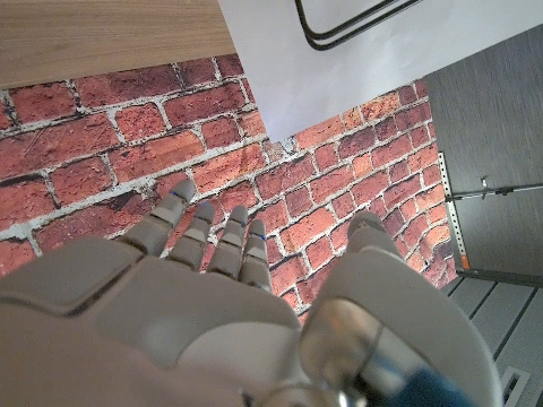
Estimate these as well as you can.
[INFO] less depth (the spot at [253, 183] vs the file at [364, 51]): file at [364, 51]
[INFO] proximity winner the spot at [385, 61] vs the spot at [163, 17]: spot at [385, 61]
[INFO] foreground pick, the spot at [128, 154] vs the spot at [110, 43]: spot at [110, 43]
[INFO] the spot at [100, 223] camera depth (centimetres): 42.7
[INFO] range to the spot at [448, 18] (centimetres): 18.2
